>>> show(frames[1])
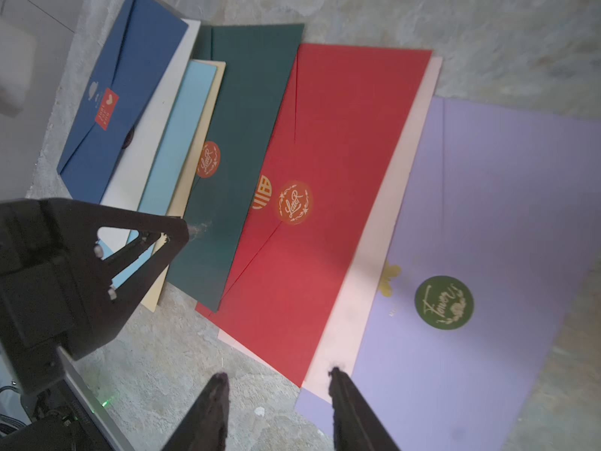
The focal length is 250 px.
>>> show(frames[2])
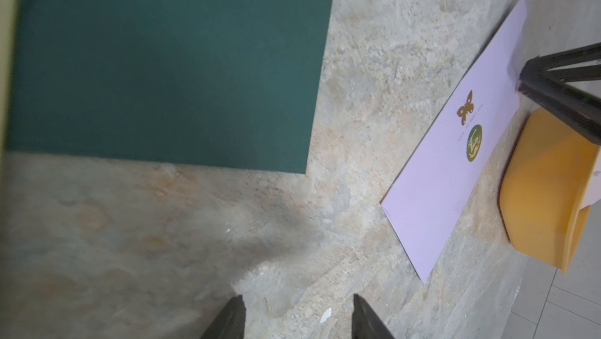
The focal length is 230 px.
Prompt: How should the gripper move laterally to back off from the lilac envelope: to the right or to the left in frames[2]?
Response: Left

